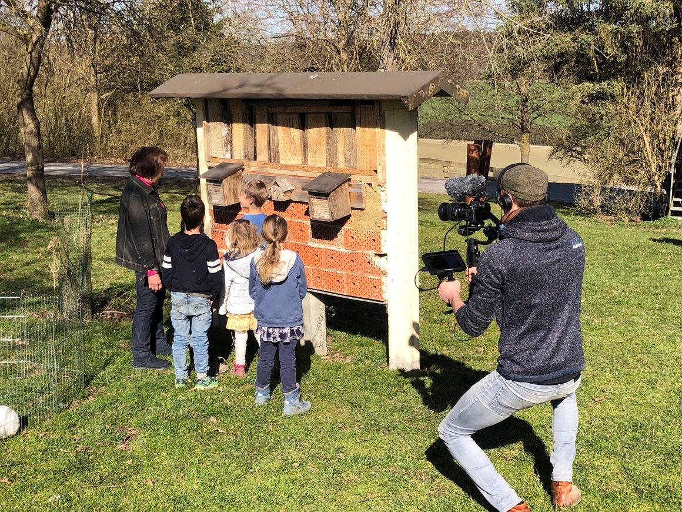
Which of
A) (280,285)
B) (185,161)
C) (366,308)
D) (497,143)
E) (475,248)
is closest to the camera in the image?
(475,248)

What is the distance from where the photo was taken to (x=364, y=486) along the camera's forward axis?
418 centimetres

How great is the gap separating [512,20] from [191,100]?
7.01 meters

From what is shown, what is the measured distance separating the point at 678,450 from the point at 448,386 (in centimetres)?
177

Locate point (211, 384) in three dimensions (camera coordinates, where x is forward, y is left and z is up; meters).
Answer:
(5.54, 1.09, -1.07)

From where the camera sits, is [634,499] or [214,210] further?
[214,210]

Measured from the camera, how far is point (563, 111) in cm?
2162

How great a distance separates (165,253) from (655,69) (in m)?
16.0

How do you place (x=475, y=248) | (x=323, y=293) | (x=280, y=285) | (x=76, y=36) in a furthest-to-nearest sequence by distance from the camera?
(x=76, y=36), (x=323, y=293), (x=280, y=285), (x=475, y=248)

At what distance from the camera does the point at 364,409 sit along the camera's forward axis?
5.18 meters

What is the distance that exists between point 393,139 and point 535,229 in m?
2.13

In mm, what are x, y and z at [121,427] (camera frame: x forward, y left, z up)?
(4898, 1623, -1270)

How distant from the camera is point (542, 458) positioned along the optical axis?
450 cm

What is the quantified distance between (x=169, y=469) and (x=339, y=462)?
1.12 meters

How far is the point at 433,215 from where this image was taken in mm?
16266

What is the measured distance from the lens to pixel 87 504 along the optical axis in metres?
3.95

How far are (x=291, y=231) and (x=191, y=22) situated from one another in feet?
28.7

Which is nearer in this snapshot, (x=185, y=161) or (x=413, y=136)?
(x=413, y=136)

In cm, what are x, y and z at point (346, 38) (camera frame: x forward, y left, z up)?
(1238, -10, 407)

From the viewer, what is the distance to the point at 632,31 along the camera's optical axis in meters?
17.7

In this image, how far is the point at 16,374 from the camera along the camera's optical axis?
5609mm

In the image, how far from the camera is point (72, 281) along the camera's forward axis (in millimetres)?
6340

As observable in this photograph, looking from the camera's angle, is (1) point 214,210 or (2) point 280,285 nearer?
(2) point 280,285
